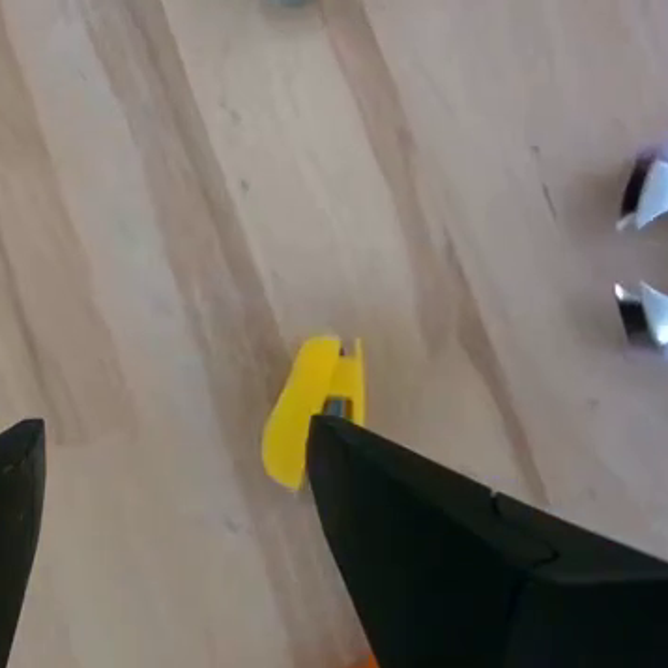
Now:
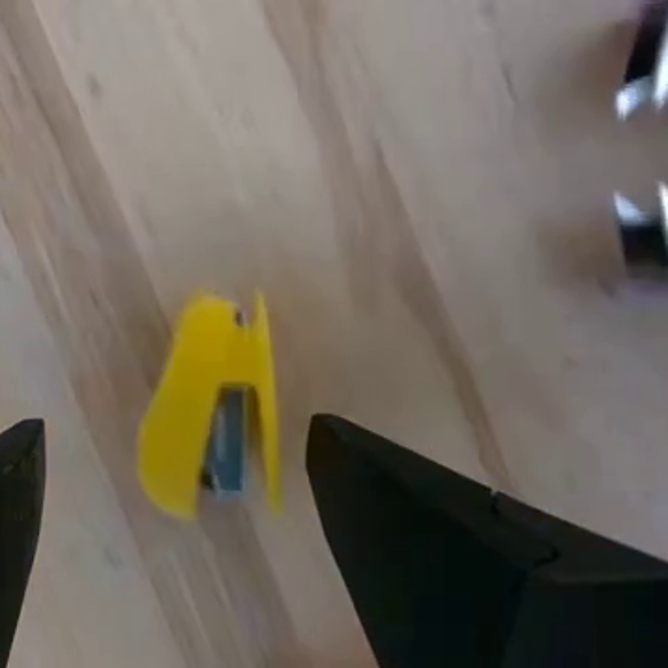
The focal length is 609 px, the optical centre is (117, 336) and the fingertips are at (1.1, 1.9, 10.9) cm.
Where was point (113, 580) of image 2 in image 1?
[230, 543]
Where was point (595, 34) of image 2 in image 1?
[607, 171]
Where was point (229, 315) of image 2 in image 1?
[335, 348]
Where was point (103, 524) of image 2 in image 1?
[225, 498]
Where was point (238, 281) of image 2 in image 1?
[342, 327]
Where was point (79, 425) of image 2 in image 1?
[212, 424]
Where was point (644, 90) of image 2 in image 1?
[635, 213]
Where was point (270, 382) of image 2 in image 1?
[362, 397]
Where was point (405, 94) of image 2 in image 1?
[470, 202]
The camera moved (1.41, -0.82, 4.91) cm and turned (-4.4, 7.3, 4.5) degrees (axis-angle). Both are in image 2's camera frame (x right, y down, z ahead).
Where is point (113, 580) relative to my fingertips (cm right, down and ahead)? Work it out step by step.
Same point in image 1: (230, 543)
Lens distortion: small
With the camera's turn undone = (230, 543) rotated by (4.4, -7.3, -4.5) degrees = (163, 483)
Disparity in y = 483 - 580 = -97 px
Pixels from centre = 483 - 336 = 147 px
Depth = (focal length * move down - pixels from centre * move ahead) / disparity = (609 * (-0.82) - 147 * 4.91) / (-97) = (-499.38 - 721.77) / (-97) = -1221.15 / (-97) = 12.6 cm
Right of the camera = (x - centre x) * depth / focal length = (113 - 117) * 12.6 / 609 = -0.1 cm
Down from the camera = (y - centre y) * depth / focal length = (580 - 336) * 12.6 / 609 = 5.0 cm
Offset = (right, down, depth) - fingertips = (-0.1, 5.0, 12.6) - (1.1, 1.9, 10.9) = (-1.2, 3.1, 1.7) cm
If I closed now, would that point be between the fingertips? no
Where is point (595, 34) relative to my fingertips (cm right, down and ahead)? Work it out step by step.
Same point in image 1: (607, 171)
Lens distortion: small
With the camera's turn undone = (607, 171) rotated by (4.4, -7.3, -4.5) degrees = (486, 103)
Disparity in x = 486 - 595 = -109 px
Pixels from centre = 486 - 117 = 369 px
Depth = (focal length * move right - pixels from centre * move ahead) / disparity = (609 * 1.41 - 369 * 4.91) / (-109) = (858.69 - 1811.79) / (-109) = -953.1 / (-109) = 8.7 cm
Right of the camera = (x - centre x) * depth / focal length = (595 - 117) * 8.7 / 609 = 6.8 cm
Down from the camera = (y - centre y) * depth / focal length = (34 - 336) * 8.7 / 609 = -4.3 cm
Offset = (right, down, depth) - fingertips = (6.8, -4.3, 8.7) - (1.1, 1.9, 10.9) = (5.7, -6.2, -2.2) cm
If I closed now, would that point be between the fingertips? no
